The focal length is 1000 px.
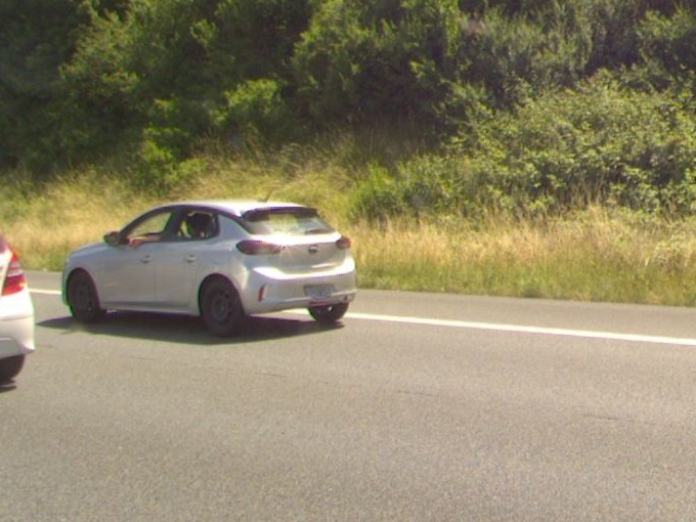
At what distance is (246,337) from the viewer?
36.9 feet

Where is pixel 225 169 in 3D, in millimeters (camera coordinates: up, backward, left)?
(2549, -30305, 3359)

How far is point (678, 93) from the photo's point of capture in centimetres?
2099

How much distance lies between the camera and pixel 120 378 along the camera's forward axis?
355 inches

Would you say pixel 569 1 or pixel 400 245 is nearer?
pixel 400 245

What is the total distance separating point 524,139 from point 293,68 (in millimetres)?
12078

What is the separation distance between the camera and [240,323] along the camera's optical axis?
1125cm

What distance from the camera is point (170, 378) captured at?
904 cm

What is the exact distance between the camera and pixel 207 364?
9.63 m

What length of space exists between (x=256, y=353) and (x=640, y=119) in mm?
13180

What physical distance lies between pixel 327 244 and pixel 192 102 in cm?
2202

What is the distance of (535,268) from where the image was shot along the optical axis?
1558 cm

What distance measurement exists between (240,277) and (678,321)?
500 centimetres

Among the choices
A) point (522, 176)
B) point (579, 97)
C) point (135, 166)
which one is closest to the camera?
point (522, 176)

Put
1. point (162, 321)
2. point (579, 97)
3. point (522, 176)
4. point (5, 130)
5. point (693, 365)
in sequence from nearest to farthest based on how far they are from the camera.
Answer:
point (693, 365) → point (162, 321) → point (522, 176) → point (579, 97) → point (5, 130)

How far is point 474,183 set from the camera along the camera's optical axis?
22.4m

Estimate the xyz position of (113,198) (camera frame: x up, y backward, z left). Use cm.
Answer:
(188, -3249, 683)

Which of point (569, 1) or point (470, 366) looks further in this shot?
point (569, 1)

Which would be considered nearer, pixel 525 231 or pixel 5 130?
pixel 525 231

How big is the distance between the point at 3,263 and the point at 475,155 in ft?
53.8

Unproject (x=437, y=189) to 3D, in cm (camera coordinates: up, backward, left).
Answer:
(150, -2251, -200)

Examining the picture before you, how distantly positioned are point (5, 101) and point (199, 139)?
10.4 meters

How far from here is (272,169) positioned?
29.1 metres
